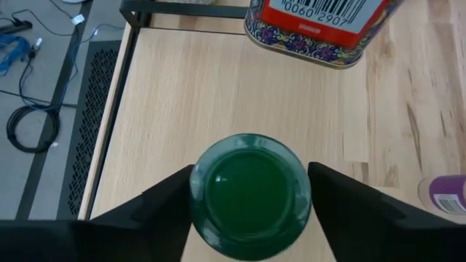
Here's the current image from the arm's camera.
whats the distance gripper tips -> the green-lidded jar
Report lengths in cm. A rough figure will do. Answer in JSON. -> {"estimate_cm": 3}
